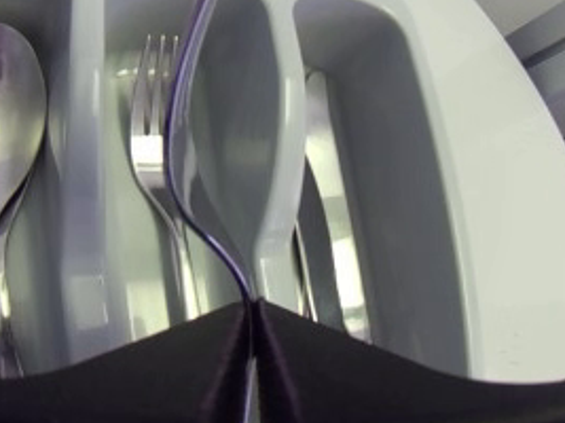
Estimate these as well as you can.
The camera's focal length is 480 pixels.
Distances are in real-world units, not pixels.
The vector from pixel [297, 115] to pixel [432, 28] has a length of 195 millimeters.
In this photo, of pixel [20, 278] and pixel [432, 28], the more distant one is pixel [432, 28].
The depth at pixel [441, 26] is 304 millimeters.
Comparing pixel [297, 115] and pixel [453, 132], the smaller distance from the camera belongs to pixel [297, 115].
